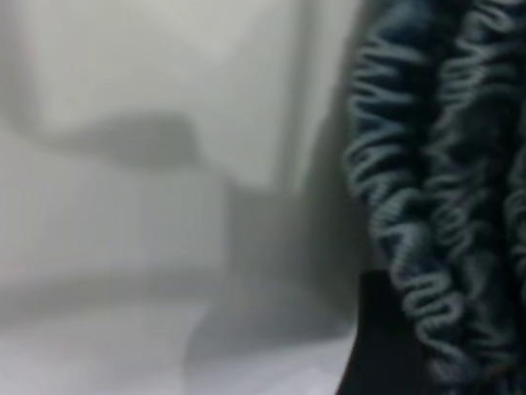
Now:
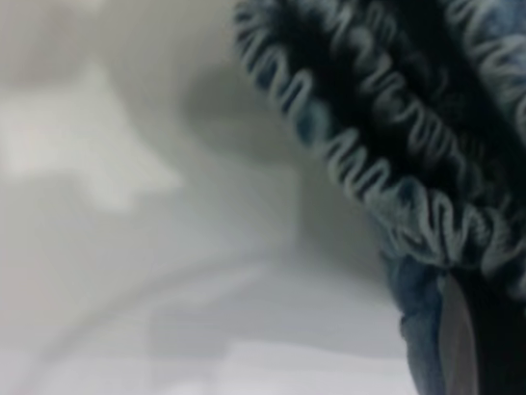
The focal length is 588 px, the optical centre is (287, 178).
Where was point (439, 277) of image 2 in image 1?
moved
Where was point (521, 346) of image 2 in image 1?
on the gripper
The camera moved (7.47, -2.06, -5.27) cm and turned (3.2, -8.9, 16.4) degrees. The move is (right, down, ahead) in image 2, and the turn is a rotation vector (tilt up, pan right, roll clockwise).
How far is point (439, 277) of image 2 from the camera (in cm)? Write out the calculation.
In image 1: it moved, so can't triangulate
Depth ~ 12.6 cm
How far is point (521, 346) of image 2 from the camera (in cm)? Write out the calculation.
In image 1: it moves with the camera, so can't triangulate
Depth ~ 9.7 cm
